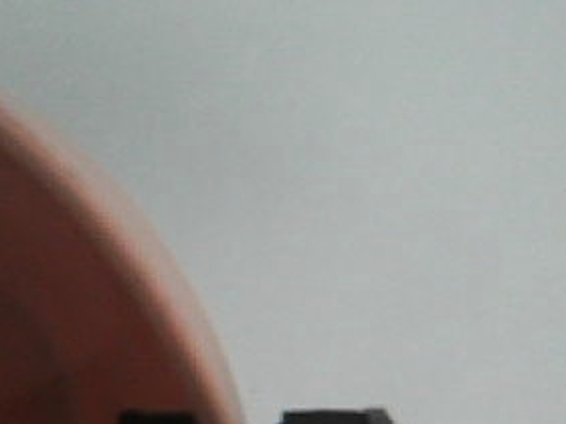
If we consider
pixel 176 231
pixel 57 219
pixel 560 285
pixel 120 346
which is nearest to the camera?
pixel 120 346

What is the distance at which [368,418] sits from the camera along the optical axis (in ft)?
0.36

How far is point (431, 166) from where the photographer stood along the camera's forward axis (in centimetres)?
37.4

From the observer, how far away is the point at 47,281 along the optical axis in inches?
6.05

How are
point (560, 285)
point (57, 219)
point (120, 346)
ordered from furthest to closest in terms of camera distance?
point (560, 285)
point (57, 219)
point (120, 346)

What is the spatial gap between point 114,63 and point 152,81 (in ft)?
0.05

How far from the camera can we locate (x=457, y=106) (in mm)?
378

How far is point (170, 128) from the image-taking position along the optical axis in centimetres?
35.6

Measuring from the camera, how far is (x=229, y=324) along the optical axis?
353mm

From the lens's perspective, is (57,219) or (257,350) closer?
(57,219)

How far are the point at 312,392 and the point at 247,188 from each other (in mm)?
77

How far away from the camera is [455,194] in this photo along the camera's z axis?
1.228ft

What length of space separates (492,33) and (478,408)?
141 mm

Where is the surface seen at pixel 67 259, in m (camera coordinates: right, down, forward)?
(-0.033, 0.007, 0.151)

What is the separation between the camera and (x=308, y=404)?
0.36 metres

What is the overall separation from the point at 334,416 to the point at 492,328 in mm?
271

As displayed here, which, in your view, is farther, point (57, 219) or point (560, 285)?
point (560, 285)

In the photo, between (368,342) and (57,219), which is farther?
(368,342)

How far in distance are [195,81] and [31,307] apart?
21.4cm

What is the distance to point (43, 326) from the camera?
156 millimetres

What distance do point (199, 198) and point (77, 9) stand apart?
0.08 metres

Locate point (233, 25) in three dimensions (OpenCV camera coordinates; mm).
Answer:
(-18, -69, 366)

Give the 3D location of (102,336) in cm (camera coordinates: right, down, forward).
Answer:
(-2.8, 1.9, 15.3)
